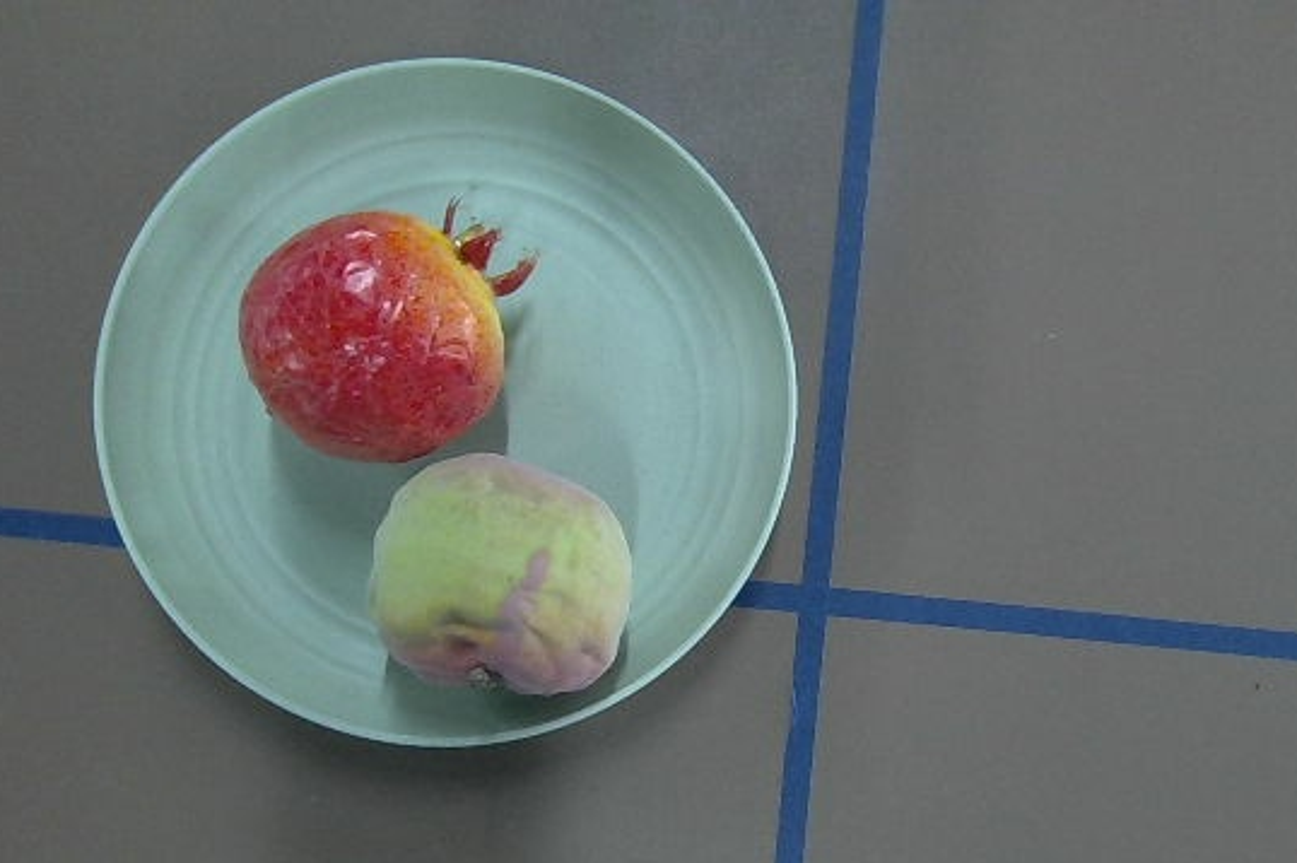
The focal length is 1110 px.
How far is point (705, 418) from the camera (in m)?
0.387
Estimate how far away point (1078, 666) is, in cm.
39.8
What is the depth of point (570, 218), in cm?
39.1
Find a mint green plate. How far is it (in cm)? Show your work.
Position in the image: (649, 391)
Edges: (95, 403), (794, 403)
Apparent span = 794 - 95 = 699 px
Actual span ≈ 22.9 cm
Depth = focal length × actual span / apparent span = 1110 × 22.9 / 699 = 36.4 cm
